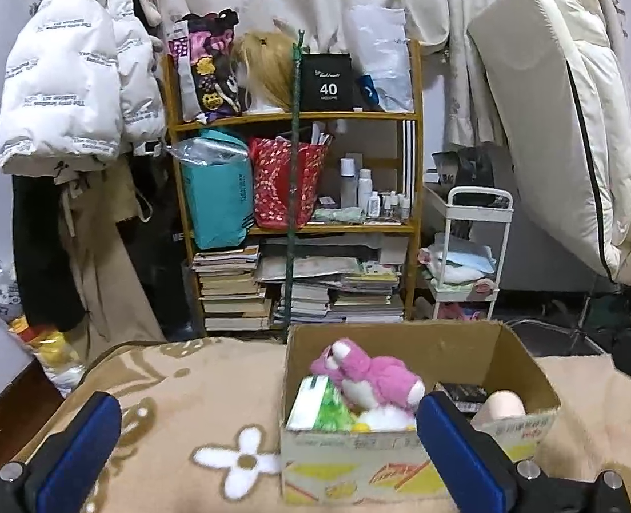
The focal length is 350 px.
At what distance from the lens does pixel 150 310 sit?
986 mm

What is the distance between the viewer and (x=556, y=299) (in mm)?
1227

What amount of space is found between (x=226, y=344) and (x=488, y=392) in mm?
388

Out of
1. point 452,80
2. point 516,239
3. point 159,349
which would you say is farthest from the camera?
point 516,239

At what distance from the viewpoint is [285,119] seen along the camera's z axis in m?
0.905

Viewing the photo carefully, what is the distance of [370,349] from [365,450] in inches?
5.63

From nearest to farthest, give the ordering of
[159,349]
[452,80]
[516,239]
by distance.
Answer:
[159,349]
[452,80]
[516,239]

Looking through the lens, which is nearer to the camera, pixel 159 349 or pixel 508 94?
pixel 159 349

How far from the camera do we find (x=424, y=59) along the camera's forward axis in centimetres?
105.5

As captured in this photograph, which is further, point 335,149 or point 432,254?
point 335,149

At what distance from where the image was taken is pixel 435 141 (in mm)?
1189

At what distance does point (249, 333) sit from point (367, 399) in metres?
0.887

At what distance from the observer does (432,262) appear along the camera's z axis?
38.08 inches

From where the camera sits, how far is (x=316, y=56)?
86.1cm

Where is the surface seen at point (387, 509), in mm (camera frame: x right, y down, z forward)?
(74, 225, 257)

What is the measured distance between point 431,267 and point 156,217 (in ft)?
2.831

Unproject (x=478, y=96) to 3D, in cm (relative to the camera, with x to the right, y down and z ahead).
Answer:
(54.6, -53.1, 98.8)

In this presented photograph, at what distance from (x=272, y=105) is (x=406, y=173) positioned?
1.625 ft

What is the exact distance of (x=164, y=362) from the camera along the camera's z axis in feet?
1.556

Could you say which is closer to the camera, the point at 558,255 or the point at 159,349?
the point at 159,349

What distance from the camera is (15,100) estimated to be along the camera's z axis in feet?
1.531

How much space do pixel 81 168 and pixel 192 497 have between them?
2.669 feet

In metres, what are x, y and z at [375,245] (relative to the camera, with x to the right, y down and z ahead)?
(0.191, -0.038, 1.121)
